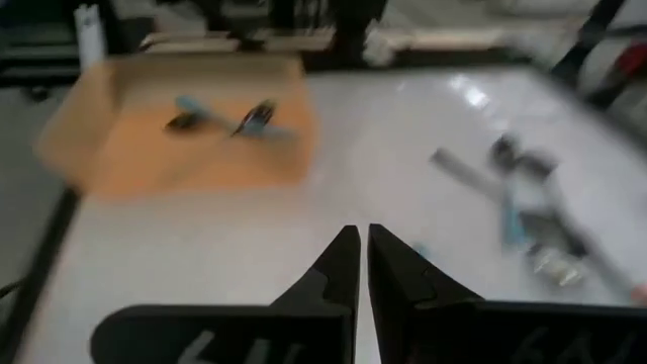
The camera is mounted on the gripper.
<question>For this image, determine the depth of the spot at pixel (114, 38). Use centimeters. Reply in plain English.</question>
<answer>The spot at pixel (114, 38) appears at a camera distance of 44.1 cm.</answer>
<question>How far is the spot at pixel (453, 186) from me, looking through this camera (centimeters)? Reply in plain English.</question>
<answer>Seen from the camera, the spot at pixel (453, 186) lies at a depth of 39.1 cm.</answer>
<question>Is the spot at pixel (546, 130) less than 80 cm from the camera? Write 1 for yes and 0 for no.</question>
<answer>1</answer>
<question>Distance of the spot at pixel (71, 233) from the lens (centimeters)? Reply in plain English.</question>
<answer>The depth of the spot at pixel (71, 233) is 30.6 cm.</answer>
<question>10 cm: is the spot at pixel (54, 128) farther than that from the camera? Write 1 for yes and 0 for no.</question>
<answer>1</answer>
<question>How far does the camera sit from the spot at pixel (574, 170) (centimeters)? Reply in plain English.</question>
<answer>The camera is separated from the spot at pixel (574, 170) by 43.6 cm.</answer>
